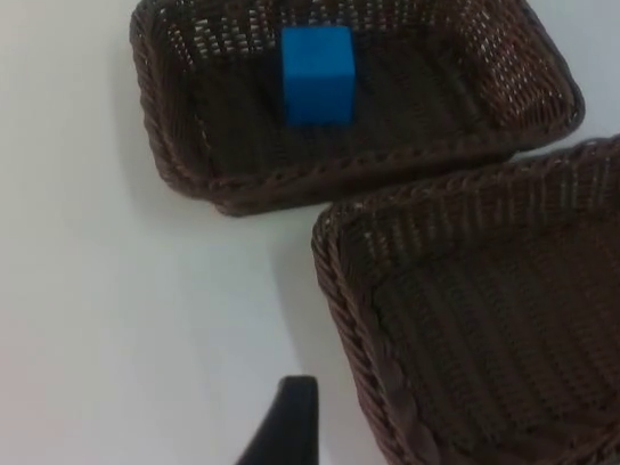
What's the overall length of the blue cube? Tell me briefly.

The true length of the blue cube, not its pixel size, is 2.7 inches.

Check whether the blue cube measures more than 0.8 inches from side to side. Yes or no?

Yes

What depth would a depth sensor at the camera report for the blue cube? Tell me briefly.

The range from the camera to the blue cube is 18.8 inches.

